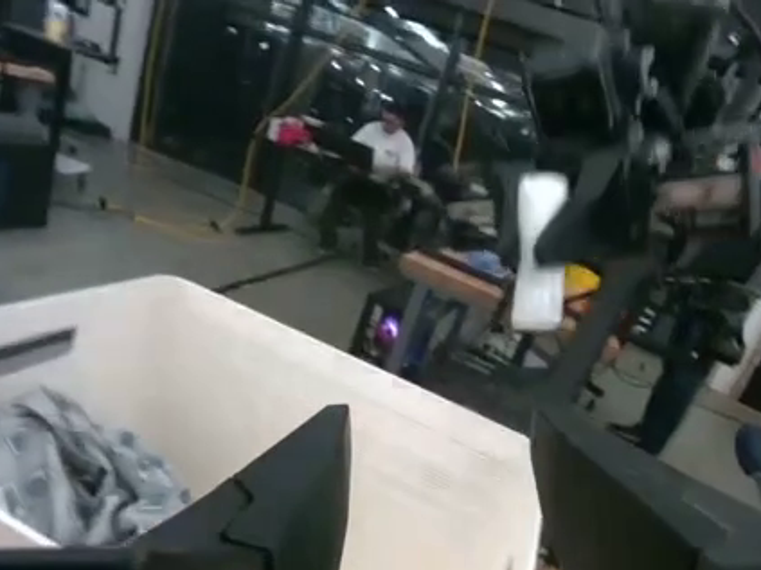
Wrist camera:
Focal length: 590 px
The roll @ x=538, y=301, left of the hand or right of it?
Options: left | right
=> right
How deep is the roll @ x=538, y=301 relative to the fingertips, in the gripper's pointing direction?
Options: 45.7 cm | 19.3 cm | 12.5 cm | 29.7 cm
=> 19.3 cm
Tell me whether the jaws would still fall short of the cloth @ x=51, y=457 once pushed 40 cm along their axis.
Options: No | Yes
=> No
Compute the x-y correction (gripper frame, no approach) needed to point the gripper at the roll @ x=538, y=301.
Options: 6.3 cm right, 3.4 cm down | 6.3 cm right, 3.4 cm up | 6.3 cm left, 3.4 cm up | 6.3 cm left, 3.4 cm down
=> 6.3 cm right, 3.4 cm down
